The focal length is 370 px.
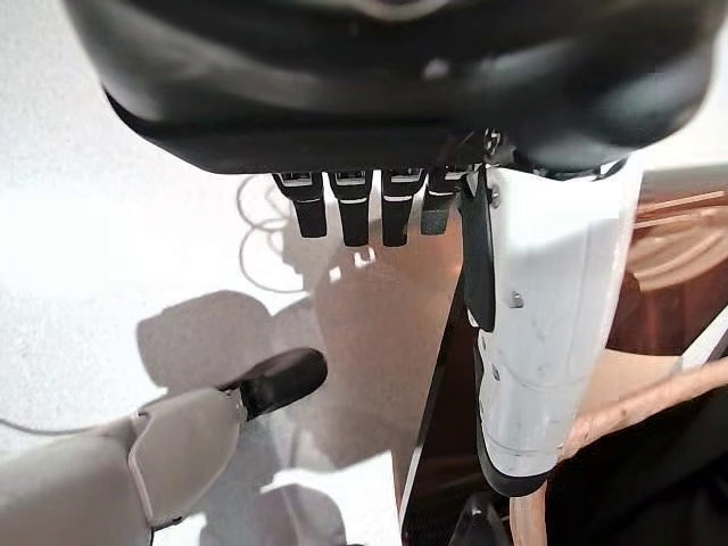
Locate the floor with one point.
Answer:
[114, 226]

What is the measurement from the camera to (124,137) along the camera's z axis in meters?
0.467

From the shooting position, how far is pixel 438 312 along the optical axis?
532 mm

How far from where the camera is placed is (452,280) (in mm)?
540
